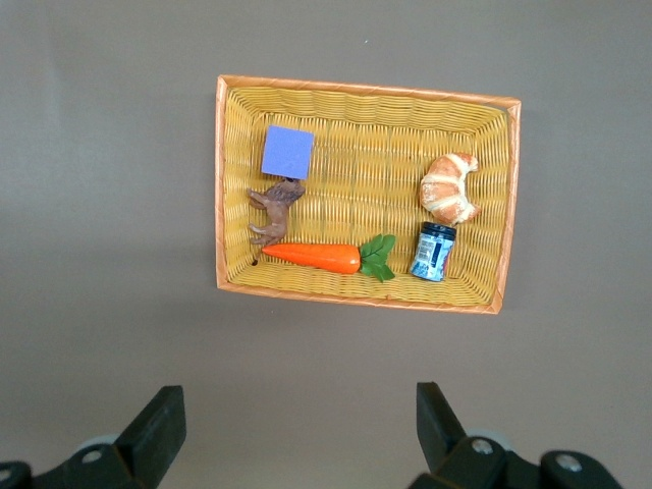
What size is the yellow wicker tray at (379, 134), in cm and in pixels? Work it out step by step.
Physical size ≈ 39.3 cm
Opposite edges: (216, 184), (514, 206)
Apparent size = sqrt((514 - 216)^2 + (206 - 184)^2) = 299 px
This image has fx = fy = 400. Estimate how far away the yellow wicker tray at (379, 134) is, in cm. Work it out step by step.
Distance = focal length * physical size / apparent size = 400 * 39.3 / 299 = 52.6 cm
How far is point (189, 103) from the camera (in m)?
0.568
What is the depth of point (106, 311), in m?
0.607
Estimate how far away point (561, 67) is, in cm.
55.3
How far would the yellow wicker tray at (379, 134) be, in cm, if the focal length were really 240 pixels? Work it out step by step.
Distance = focal length * physical size / apparent size = 240 * 39.3 / 299 = 31.5 cm
